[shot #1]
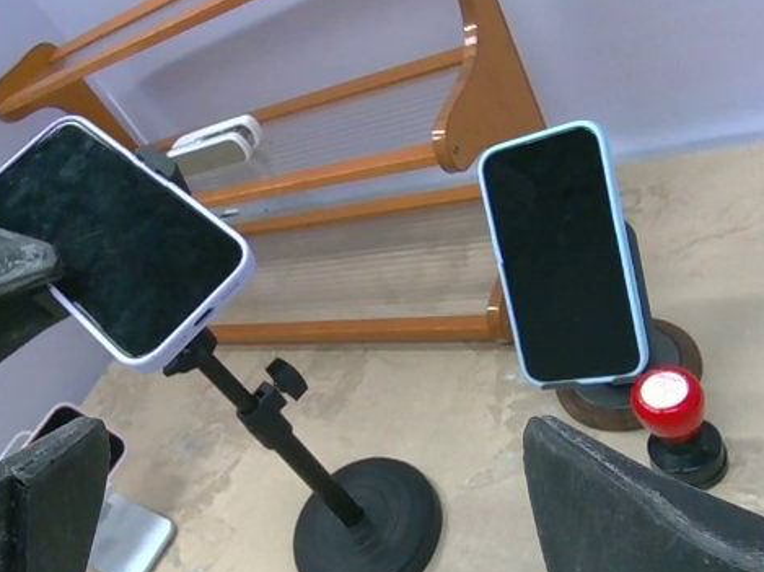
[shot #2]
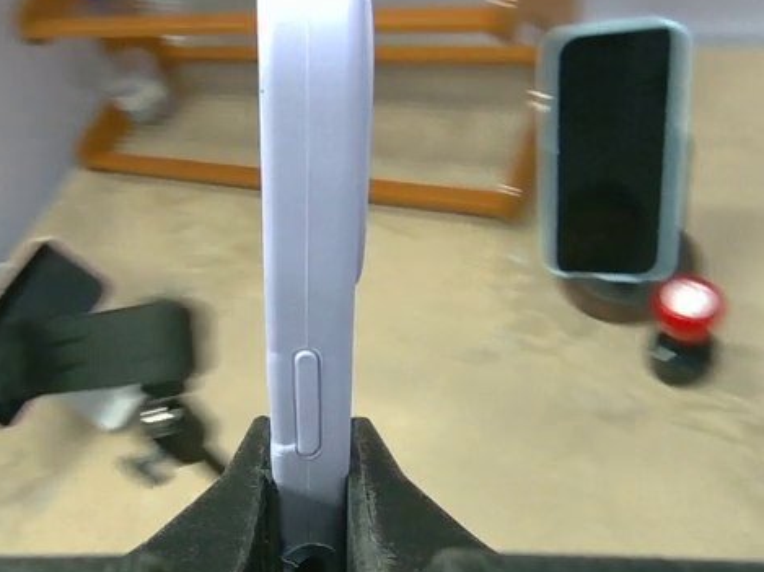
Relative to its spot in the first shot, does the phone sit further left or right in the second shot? Right.
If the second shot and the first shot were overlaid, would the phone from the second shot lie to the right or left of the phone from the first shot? Right.
